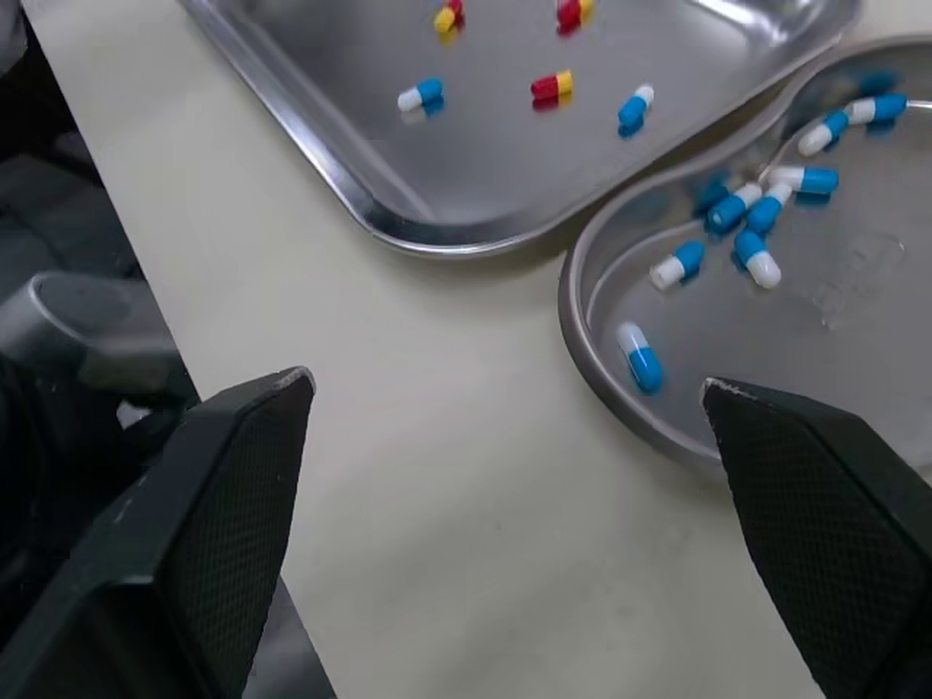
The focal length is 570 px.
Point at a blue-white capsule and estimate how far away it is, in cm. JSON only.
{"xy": [642, 360], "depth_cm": 16.3}
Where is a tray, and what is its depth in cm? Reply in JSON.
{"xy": [481, 178], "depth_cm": 22.2}
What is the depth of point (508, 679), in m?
0.137
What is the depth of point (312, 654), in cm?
15.4
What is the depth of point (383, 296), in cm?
20.1
